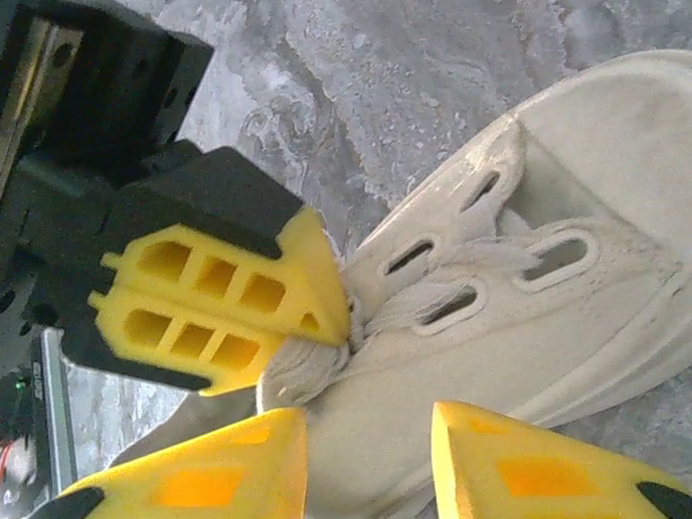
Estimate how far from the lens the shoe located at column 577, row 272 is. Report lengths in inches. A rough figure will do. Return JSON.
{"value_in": 5}
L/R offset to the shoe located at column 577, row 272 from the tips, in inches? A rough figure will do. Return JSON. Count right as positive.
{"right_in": 2}
